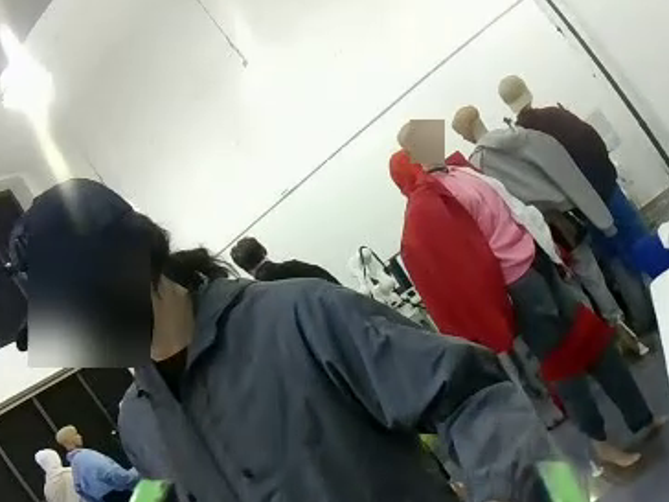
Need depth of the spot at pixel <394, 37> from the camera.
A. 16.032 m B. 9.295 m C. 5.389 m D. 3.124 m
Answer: C.
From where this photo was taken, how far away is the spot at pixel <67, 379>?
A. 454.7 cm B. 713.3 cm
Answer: B.
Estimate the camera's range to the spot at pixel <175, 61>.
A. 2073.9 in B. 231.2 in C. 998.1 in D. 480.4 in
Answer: B.
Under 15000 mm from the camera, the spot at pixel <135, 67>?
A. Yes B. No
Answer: A.
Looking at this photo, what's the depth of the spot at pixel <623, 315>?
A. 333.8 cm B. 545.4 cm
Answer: A.
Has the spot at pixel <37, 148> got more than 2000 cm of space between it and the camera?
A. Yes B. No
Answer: B.
